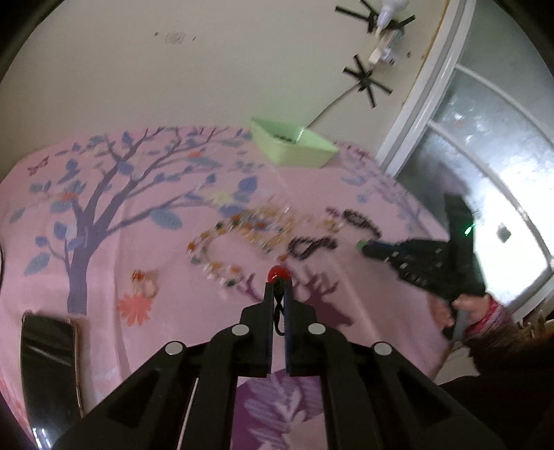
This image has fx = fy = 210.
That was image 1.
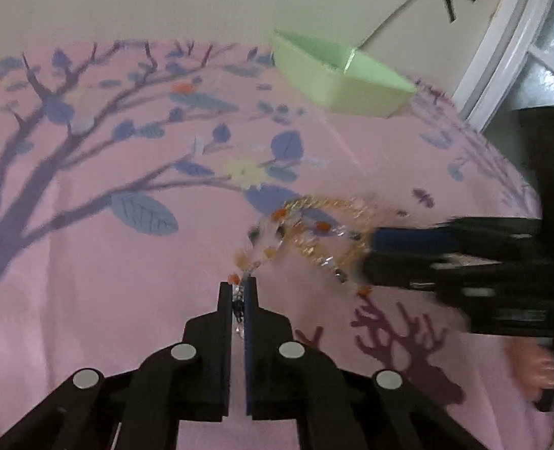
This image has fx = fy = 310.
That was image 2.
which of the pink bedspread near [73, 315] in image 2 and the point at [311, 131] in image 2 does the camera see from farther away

The point at [311, 131] in image 2.

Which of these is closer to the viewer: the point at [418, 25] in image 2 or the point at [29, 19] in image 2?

The point at [29, 19] in image 2.

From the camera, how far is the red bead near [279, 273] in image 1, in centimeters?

About 13.1cm.

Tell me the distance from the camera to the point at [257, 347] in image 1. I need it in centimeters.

About 6.7cm.

